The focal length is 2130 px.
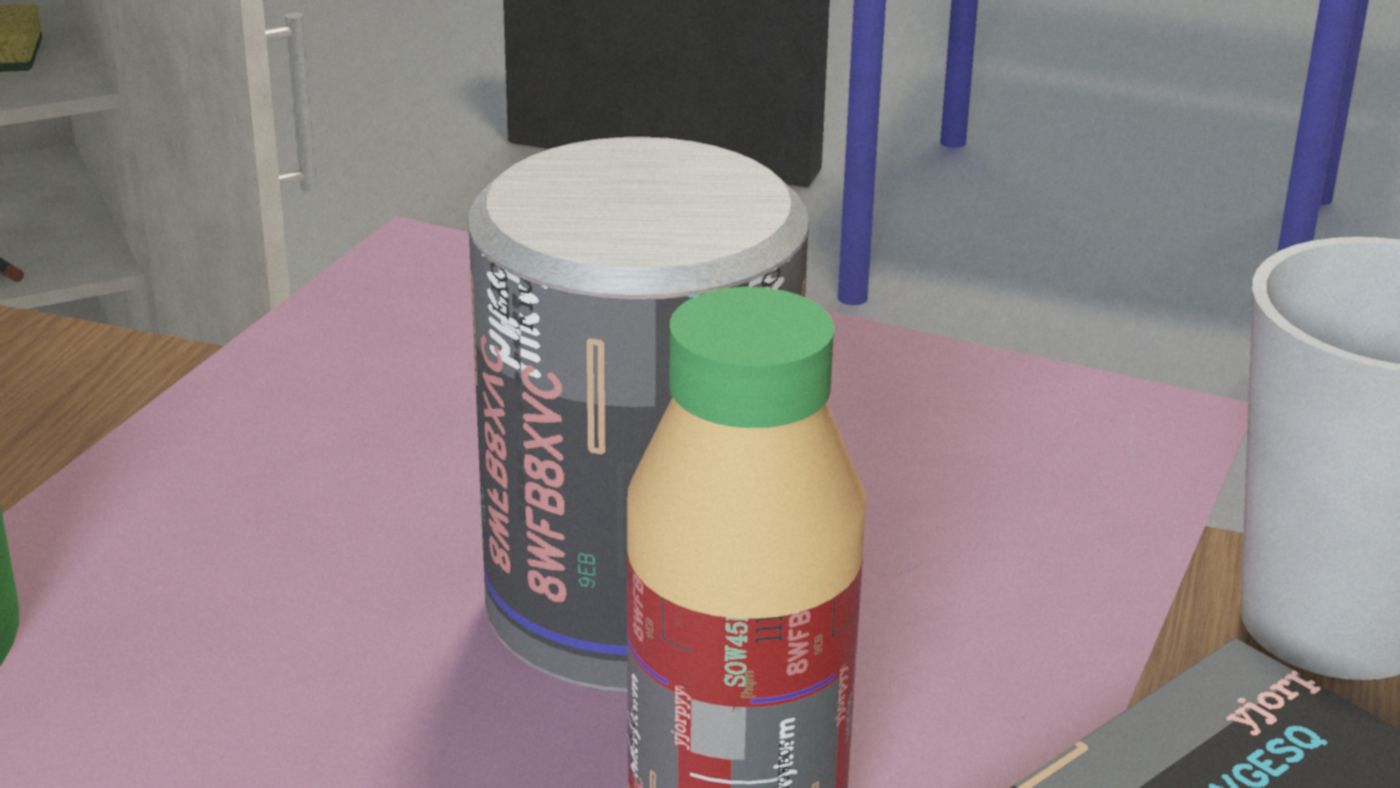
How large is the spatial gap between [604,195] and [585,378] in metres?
0.044

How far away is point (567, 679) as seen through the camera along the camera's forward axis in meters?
0.487

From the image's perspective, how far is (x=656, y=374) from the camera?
17.40 inches

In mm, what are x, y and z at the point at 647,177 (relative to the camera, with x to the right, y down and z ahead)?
(-12, -48, 472)

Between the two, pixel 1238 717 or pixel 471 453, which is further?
pixel 471 453

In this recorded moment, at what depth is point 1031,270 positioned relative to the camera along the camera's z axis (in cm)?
201.2

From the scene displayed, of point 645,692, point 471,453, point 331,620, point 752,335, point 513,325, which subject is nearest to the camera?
point 752,335

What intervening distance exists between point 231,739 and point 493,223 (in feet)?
0.427

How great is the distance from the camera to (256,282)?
1.405 metres

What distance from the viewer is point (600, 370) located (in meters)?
0.442

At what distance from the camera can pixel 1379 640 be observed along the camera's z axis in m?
0.492

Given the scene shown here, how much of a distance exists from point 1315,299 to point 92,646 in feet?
0.984

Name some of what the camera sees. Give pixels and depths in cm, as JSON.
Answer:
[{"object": "can", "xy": [596, 363], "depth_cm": 44.1}]

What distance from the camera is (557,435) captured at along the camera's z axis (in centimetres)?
45.4

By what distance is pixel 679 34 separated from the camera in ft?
6.960

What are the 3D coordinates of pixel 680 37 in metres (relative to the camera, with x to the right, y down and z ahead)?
(-0.019, -0.355, 2.123)

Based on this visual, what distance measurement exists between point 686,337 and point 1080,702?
160mm

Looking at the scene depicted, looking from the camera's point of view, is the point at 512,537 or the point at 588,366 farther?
the point at 512,537
